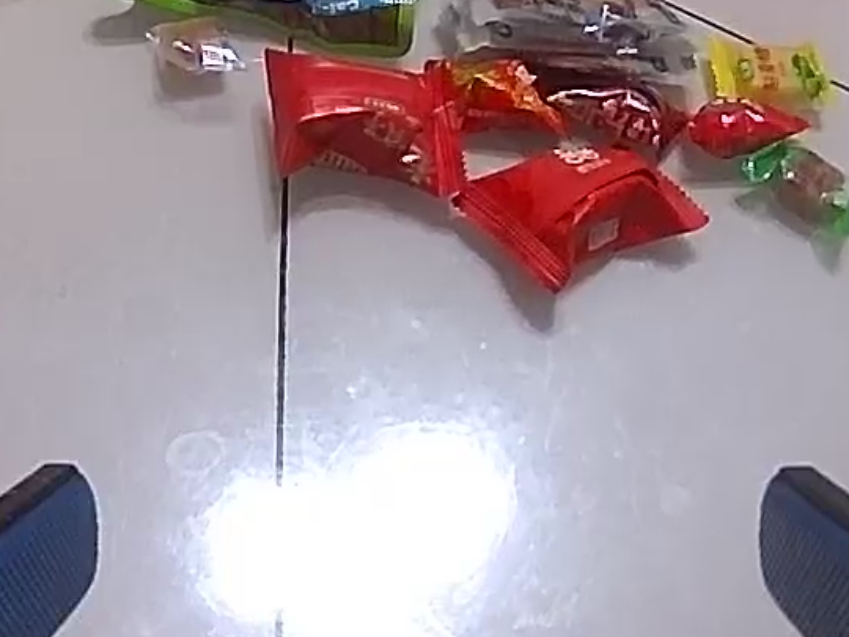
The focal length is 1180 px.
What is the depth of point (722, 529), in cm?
32.6
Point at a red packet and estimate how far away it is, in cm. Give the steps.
Location: (568, 205)
Edges: (555, 152), (600, 254)
Size in the image = √((600 - 555)² + (254 - 152)²) = 111 px
Actual size ≈ 3.5 cm
Distance from the camera = focal length × actual size / size in the image = 1180 × 3.5 / 111 = 37.2 cm
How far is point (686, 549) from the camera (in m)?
0.32
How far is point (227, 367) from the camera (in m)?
0.34
